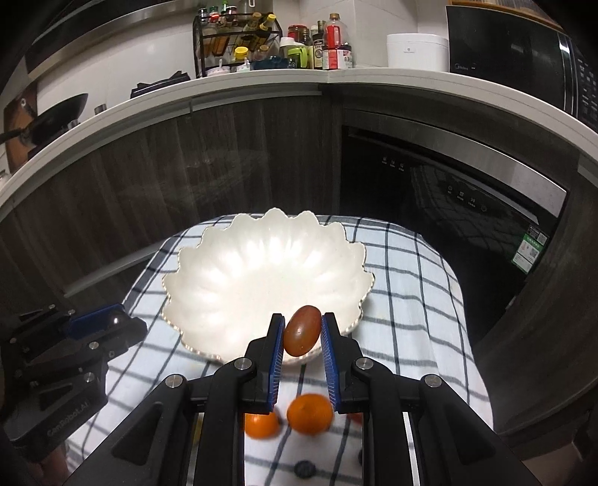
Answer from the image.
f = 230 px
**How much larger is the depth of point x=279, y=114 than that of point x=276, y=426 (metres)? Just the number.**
0.35

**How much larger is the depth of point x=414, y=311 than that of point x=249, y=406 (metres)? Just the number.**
0.23

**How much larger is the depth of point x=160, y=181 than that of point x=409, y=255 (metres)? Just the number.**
0.08

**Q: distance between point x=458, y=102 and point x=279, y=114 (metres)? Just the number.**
0.44

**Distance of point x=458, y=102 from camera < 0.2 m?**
No.

